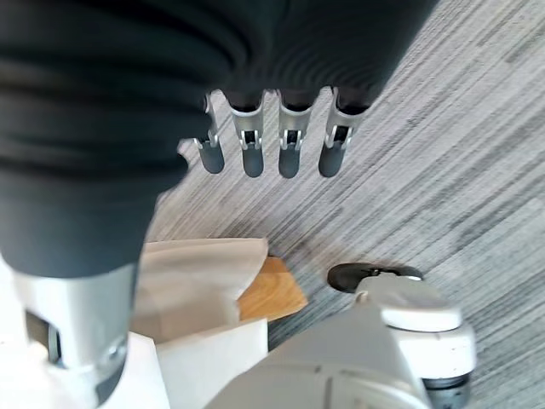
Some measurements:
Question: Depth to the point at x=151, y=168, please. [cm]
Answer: 6.1 cm

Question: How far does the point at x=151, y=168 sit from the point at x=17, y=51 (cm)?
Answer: 2.9 cm

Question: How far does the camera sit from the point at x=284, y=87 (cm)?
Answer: 8.2 cm

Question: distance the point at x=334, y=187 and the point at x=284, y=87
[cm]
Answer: 51.0 cm

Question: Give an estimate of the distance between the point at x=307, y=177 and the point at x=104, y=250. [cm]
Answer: 55.4 cm

